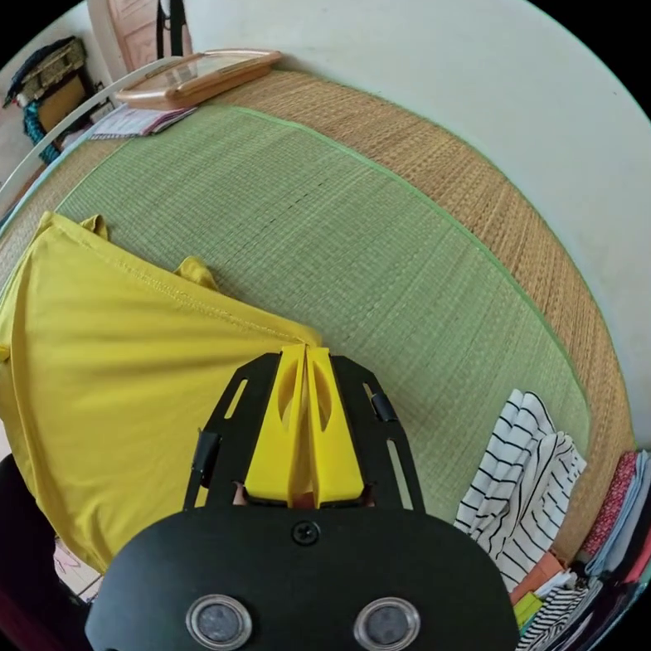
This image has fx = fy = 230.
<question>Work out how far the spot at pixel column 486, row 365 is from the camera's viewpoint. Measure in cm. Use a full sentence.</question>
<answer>Looking through the camera, the spot at pixel column 486, row 365 is about 26.0 cm away.</answer>
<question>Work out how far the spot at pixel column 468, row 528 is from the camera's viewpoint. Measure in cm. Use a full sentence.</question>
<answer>Looking through the camera, the spot at pixel column 468, row 528 is about 17.8 cm away.</answer>
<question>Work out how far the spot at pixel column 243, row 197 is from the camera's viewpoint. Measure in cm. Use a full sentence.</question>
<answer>Looking through the camera, the spot at pixel column 243, row 197 is about 27.7 cm away.</answer>
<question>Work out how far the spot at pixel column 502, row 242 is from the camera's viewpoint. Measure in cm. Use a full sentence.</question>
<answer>Looking through the camera, the spot at pixel column 502, row 242 is about 31.8 cm away.</answer>
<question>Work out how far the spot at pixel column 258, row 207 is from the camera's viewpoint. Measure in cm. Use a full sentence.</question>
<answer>Looking through the camera, the spot at pixel column 258, row 207 is about 27.5 cm away.</answer>
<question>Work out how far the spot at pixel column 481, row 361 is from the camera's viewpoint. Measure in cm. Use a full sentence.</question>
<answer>Looking through the camera, the spot at pixel column 481, row 361 is about 26.0 cm away.</answer>
